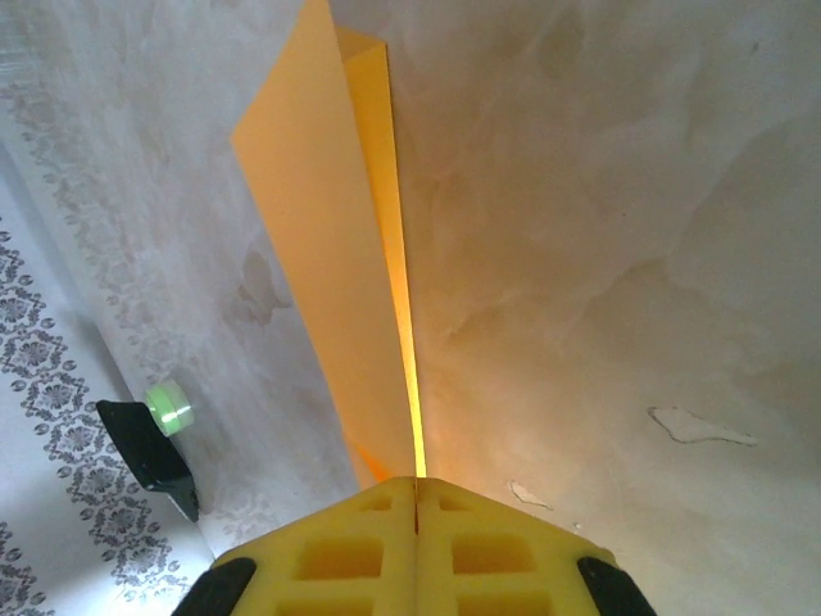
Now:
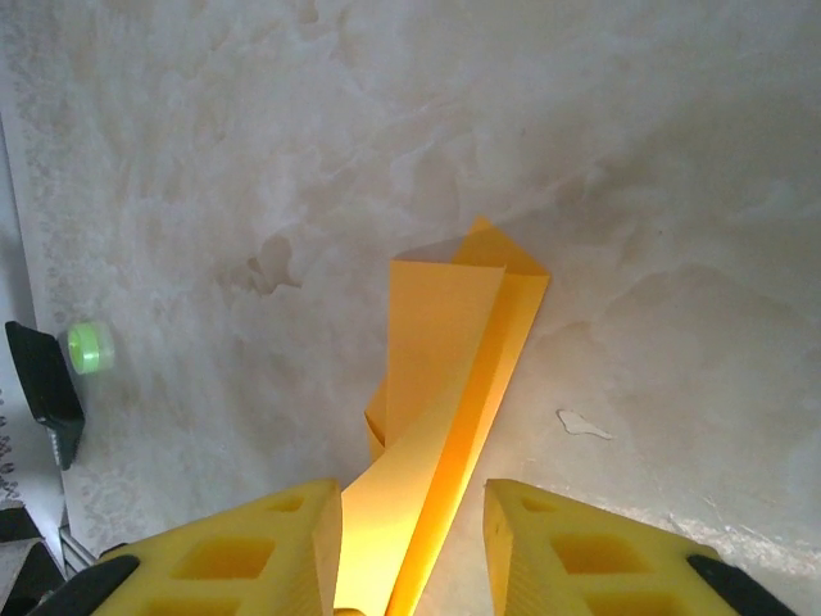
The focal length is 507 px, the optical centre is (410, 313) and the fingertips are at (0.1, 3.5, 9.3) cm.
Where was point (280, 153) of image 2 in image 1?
[215, 155]
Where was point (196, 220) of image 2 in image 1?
[185, 259]
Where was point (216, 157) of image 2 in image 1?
[172, 183]
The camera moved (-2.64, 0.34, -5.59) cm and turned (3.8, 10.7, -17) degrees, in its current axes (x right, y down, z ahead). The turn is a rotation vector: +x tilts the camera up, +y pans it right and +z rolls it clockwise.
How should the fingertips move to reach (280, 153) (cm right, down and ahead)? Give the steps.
In image 1: (215, 155)
Lens distortion: small
With the camera's turn undone = (215, 155) rotated by (-3.8, -10.7, 17) degrees = (160, 112)
Shift in x = 160 - 280 = -120 px
Pixels from centre = 160 - 410 = -250 px
Depth = (focal length * move right - pixels from centre * move ahead) / shift = (507 * (-2.64) - (-250) * (-5.59)) / (-120) = (-1338.48 - 1397.5) / (-120) = -2735.98 / (-120) = 22.8 cm
Right of the camera = (x - centre x) * depth / focal length = (280 - 410) * 22.8 / 507 = -5.8 cm
Down from the camera = (y - centre y) * depth / focal length = (153 - 313) * 22.8 / 507 = -7.2 cm
Offset = (right, down, depth) - fingertips = (-5.8, -7.2, 22.8) - (0.1, 3.5, 9.3) = (-5.9, -10.7, 13.5) cm
Would the fingertips close on that exact spot? no
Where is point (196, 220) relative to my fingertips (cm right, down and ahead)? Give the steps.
In image 1: (185, 259)
Lens distortion: small
With the camera's turn undone = (185, 259) rotated by (-3.8, -10.7, 17) degrees = (89, 204)
Shift in x = 89 - 196 = -107 px
Pixels from centre = 89 - 410 = -321 px
Depth = (focal length * move right - pixels from centre * move ahead) / shift = (507 * (-2.64) - (-321) * (-5.59)) / (-107) = (-1338.48 - 1794.39) / (-107) = -3132.87 / (-107) = 29.3 cm
Right of the camera = (x - centre x) * depth / focal length = (196 - 410) * 29.3 / 507 = -12.4 cm
Down from the camera = (y - centre y) * depth / focal length = (220 - 313) * 29.3 / 507 = -5.4 cm
Offset = (right, down, depth) - fingertips = (-12.4, -5.4, 29.3) - (0.1, 3.5, 9.3) = (-12.5, -8.9, 20.0) cm
Would the fingertips close on that exact spot? no
